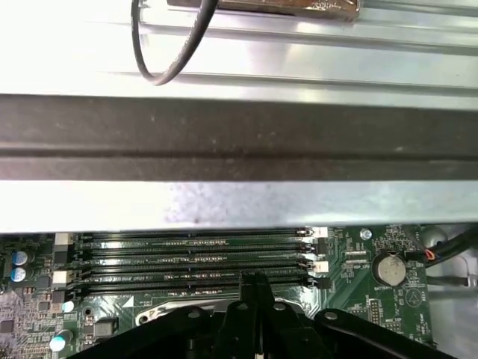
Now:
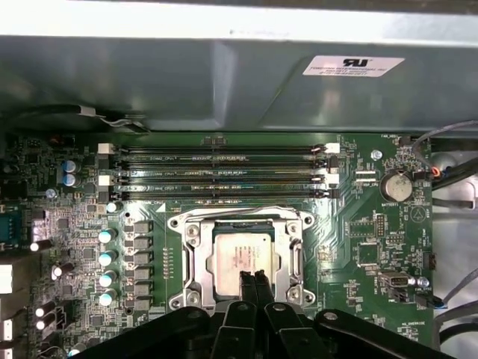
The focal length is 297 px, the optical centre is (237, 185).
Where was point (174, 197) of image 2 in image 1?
[144, 289]
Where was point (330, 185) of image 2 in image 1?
[319, 274]
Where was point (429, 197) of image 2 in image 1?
[423, 277]
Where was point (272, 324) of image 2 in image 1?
on the gripper
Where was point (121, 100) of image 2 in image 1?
hidden
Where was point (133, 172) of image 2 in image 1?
[97, 261]
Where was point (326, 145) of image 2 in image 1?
[313, 229]
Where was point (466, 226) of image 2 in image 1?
[463, 305]
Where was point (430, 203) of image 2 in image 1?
[425, 285]
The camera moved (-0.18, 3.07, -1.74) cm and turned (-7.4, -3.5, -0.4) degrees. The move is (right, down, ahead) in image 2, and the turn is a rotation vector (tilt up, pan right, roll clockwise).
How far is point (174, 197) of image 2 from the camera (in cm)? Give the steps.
In image 1: (144, 289)
Lens distortion: small
Corrected for the turn = (144, 289) rotated by (7.4, 3.5, 0.4) degrees = (166, 246)
Parallax in y = 246 - 197 = 49 px
Pixels from centre = 246 - 185 = 61 px
Depth = (focal length * move down - pixels from centre * move ahead) / parallax = (297 * 3.07 - 61 * (-1.74)) / 49 = (911.79 - (-106.14)) / 49 = 1017.93 / 49 = 20.8 cm
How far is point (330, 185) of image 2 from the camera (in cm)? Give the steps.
In image 1: (319, 274)
Lens distortion: small
Corrected for the turn = (319, 274) rotated by (7.4, 3.5, 0.4) degrees = (336, 235)
Parallax in y = 235 - 185 = 50 px
Pixels from centre = 235 - 185 = 50 px
Depth = (focal length * move down - pixels from centre * move ahead) / parallax = (297 * 3.07 - 50 * (-1.74)) / 50 = (911.79 - (-87)) / 50 = 998.79 / 50 = 20.0 cm
